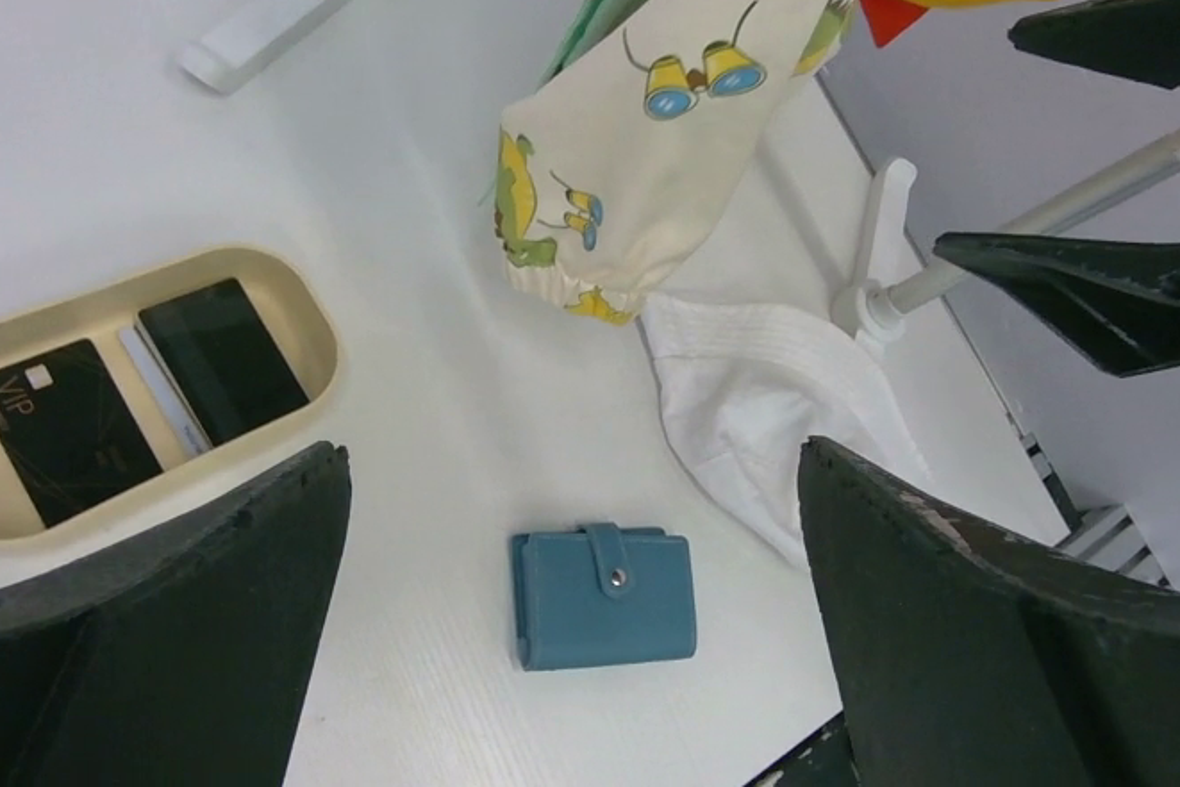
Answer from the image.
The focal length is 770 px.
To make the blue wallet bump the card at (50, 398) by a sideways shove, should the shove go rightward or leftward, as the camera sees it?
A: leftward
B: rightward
A
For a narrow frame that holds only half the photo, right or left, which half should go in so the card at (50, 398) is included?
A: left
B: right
A
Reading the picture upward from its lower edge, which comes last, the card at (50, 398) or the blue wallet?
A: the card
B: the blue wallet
A
